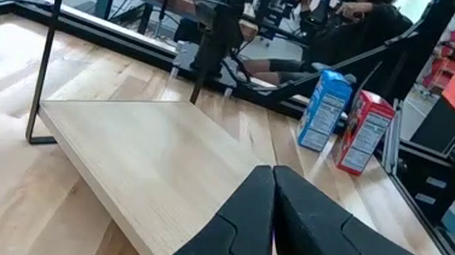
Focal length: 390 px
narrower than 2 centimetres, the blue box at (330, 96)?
no
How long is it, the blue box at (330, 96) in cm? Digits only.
13.6
